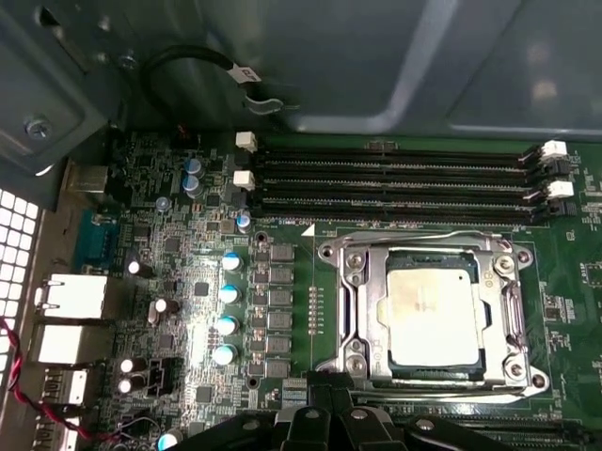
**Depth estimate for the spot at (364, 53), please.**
approximately 5.7 inches

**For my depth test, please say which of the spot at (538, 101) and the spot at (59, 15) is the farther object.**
the spot at (538, 101)

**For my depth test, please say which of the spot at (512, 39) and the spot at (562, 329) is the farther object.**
the spot at (562, 329)

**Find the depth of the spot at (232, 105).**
approximately 6.9 inches

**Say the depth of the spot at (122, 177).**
approximately 7.4 inches

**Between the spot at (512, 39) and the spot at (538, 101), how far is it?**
approximately 1.9 inches

